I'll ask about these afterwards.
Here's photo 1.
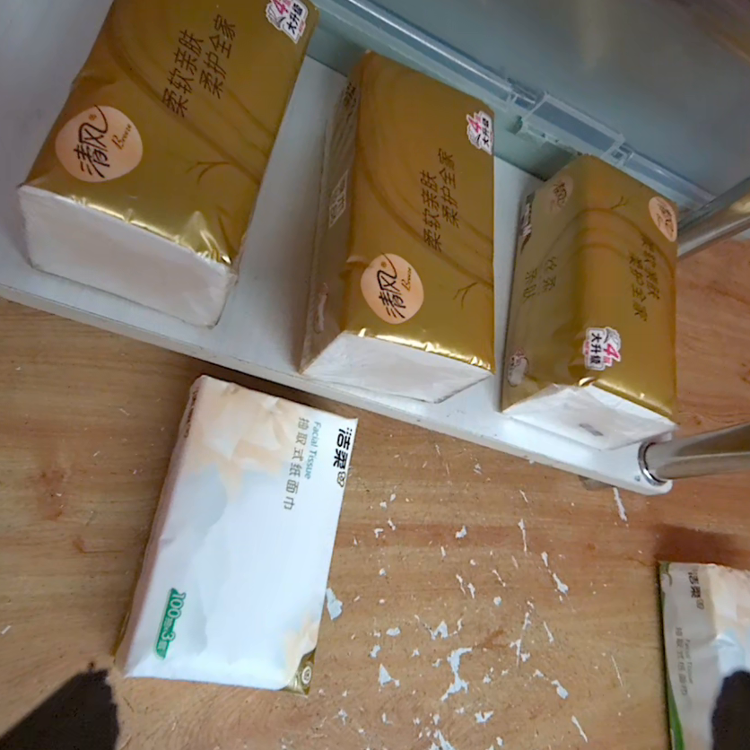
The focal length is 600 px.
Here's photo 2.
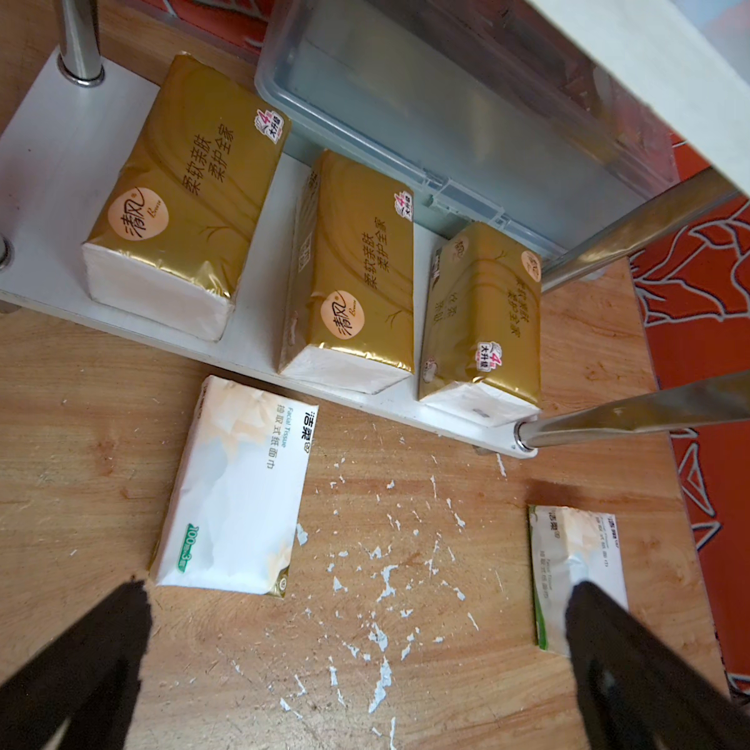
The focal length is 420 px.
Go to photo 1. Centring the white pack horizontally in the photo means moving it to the right.
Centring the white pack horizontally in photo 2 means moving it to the right.
